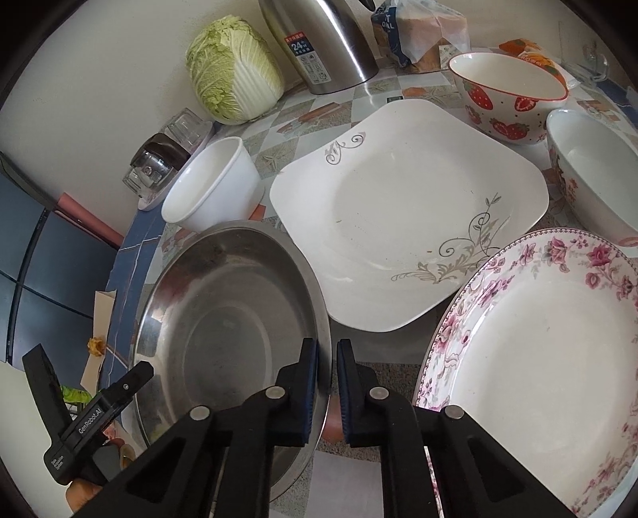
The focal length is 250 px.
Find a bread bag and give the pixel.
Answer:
[418, 32]

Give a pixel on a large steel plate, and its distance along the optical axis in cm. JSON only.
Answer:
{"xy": [223, 318], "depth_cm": 20.3}

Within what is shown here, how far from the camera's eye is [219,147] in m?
0.233

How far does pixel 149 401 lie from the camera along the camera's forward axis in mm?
170

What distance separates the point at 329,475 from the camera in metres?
0.117

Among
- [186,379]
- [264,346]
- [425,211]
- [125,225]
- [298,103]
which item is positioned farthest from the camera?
[125,225]

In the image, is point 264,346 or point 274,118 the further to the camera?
point 274,118

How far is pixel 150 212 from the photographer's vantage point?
1.419 ft

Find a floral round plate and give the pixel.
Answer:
[550, 358]

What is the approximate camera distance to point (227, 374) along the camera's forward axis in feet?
0.591

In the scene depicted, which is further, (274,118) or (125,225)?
(125,225)

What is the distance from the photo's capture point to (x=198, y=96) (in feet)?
0.929

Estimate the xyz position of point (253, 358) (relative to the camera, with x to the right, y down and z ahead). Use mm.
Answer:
(-53, 59, 175)

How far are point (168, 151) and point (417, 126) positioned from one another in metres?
0.448

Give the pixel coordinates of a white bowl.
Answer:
(211, 187)

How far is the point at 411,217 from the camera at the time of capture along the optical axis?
15.7 cm

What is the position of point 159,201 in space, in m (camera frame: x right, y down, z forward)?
(-0.350, -0.169, 0.418)

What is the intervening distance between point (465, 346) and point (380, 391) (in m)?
0.063

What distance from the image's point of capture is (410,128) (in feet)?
0.572

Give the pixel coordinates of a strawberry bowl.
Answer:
(506, 95)

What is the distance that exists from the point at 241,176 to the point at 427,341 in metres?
0.203

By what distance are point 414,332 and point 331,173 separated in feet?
0.477

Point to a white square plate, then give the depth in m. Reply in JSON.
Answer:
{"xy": [402, 207], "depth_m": 0.163}
